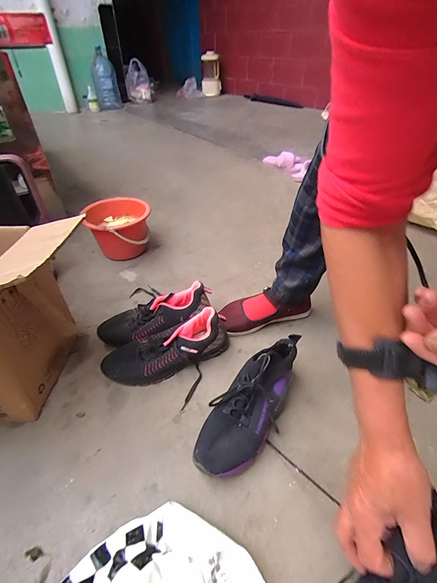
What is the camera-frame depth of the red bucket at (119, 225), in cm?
87.2
